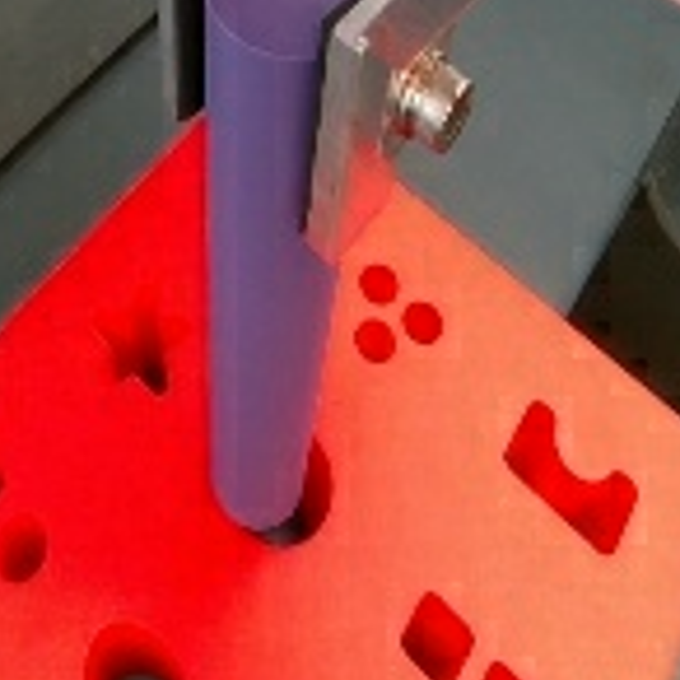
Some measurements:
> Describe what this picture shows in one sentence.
A metal gripper holds a purple cylindrical peg at a round hole in a red board that has several other cutouts of different shapes.
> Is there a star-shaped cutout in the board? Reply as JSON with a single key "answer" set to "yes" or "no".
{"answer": "yes"}
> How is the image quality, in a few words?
Low resolution and slightly blurry
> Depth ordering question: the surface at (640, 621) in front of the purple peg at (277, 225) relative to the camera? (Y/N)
N
